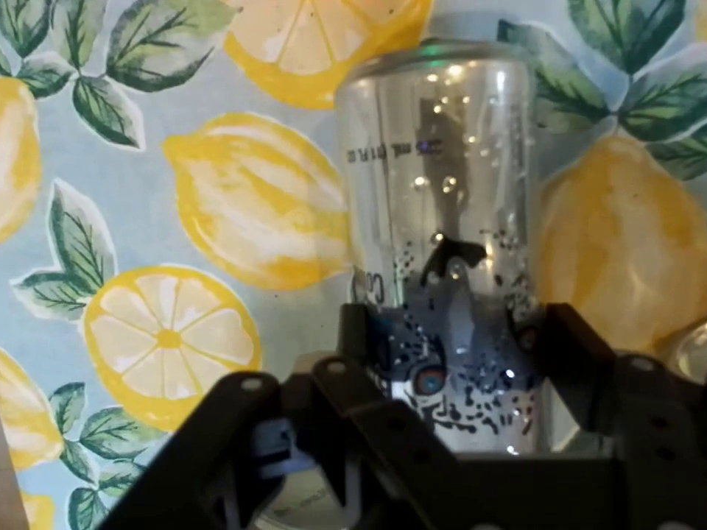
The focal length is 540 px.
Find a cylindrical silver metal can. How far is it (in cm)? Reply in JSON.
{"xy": [433, 105], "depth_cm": 14.0}
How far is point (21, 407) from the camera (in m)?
0.249
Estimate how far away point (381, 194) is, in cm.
15.0
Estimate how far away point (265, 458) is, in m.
0.114
